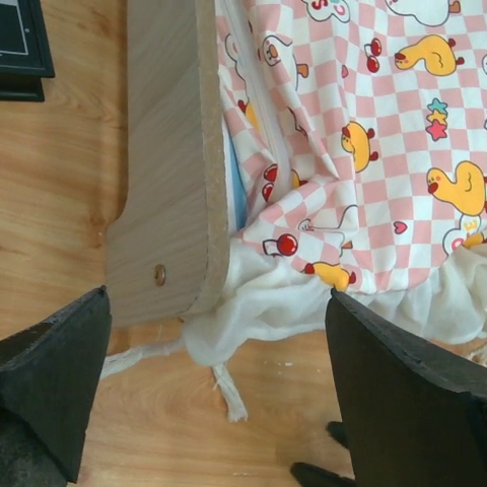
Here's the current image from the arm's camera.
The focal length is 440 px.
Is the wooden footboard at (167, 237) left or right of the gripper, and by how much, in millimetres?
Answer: left by 29 millimetres
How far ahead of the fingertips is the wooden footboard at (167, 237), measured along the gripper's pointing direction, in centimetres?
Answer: around 7.8 centimetres
